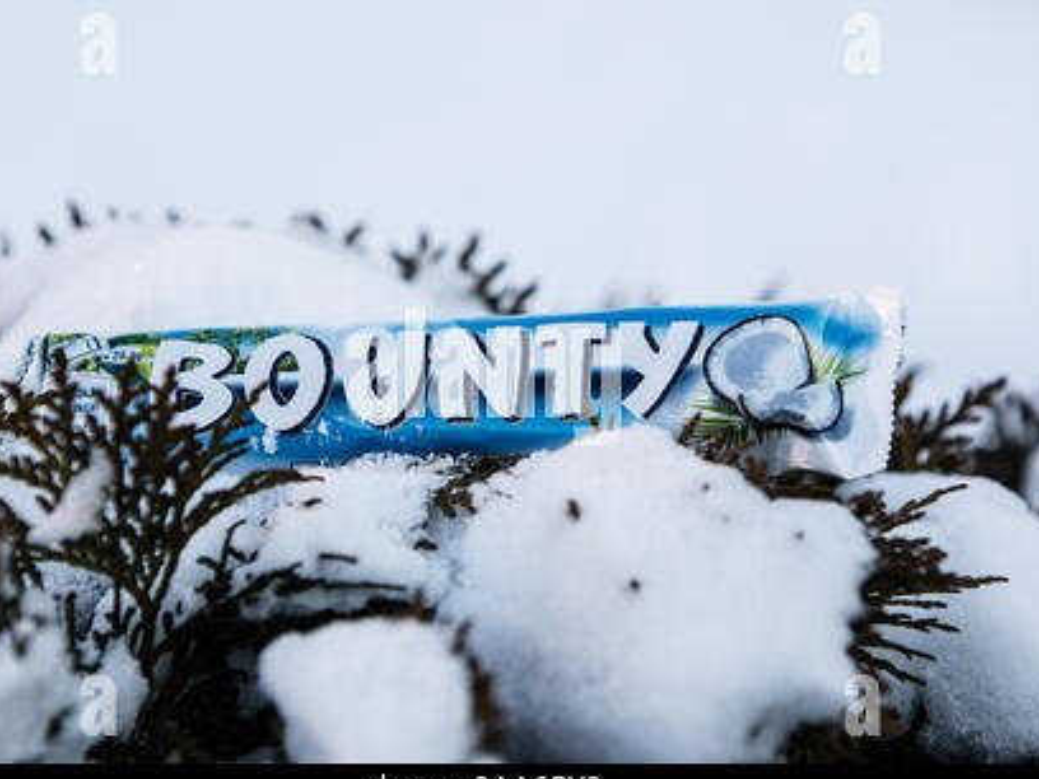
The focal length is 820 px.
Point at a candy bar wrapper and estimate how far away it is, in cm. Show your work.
Location: (533, 383)
Edges: (21, 375), (892, 383)
Size in pixels = √((892 − 21)² + (383 − 375)²) = 871 px
Physical size ≈ 15.5 cm
Depth = focal length × physical size ÷ size in pixels = 820 × 15.5 ÷ 871 = 14.6 cm
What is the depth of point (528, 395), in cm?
14.7
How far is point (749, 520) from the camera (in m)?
0.102
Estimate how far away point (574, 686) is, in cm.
9.6
